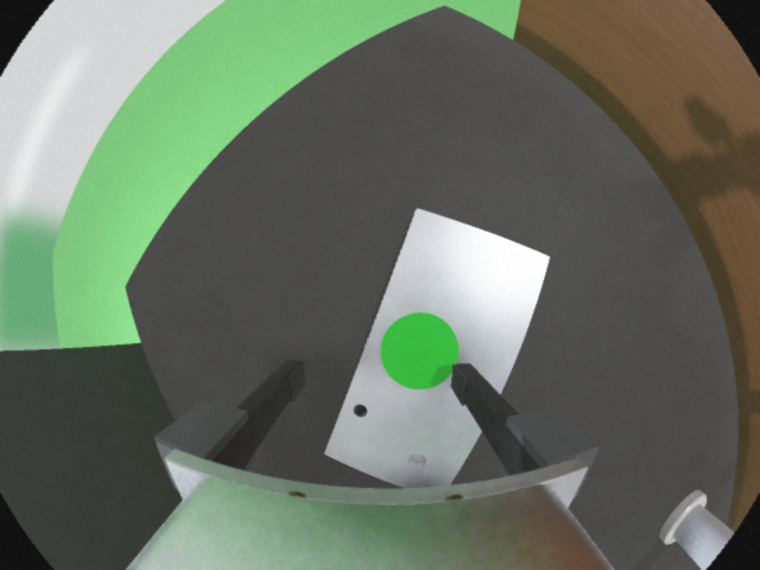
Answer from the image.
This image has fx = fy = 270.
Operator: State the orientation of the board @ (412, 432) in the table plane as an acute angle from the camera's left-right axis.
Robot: 69°
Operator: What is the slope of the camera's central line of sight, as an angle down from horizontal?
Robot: 78°
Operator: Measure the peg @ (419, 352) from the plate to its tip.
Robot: 0.009 metres
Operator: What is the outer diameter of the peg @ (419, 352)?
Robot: 0.051 metres
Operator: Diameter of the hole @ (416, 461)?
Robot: 0.014 metres
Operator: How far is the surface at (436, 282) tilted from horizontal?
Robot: 0°
